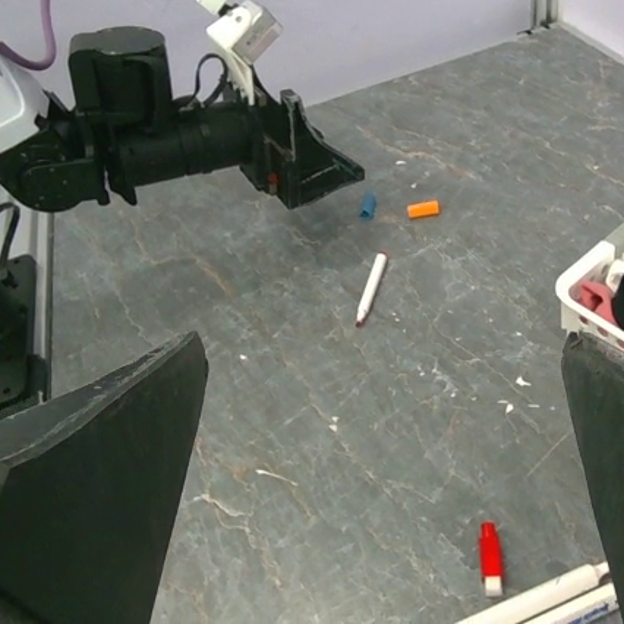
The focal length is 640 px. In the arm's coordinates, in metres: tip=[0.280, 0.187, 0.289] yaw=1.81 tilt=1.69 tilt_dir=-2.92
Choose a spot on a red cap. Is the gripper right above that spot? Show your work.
Red cap: at (489, 539)
Spot straight below the gripper: below the picture
Offset right in the picture ~ 0.032 m
Offset up in the picture ~ 0.067 m
Picture right, in the arm's axes = (cos(yaw), sin(yaw)) = (cos(1.81), sin(1.81)) = (-0.237, 0.972)
Picture up, in the arm's axes = (-sin(yaw), cos(yaw)) = (-0.972, -0.237)
Move = offset right * picture right + offset up * picture up = 0.032 * (-0.237, 0.972) + 0.067 * (-0.972, -0.237) = (-0.073, 0.015) m
Target = tip + move = (0.280, 0.187) + (-0.073, 0.015) = (0.207, 0.202) m
Length of the move = sqrt((-0.073)**2 + 0.015**2) = 0.075 m
Lined up (within 0.02 m)? 0.075 >= 0.02, so no
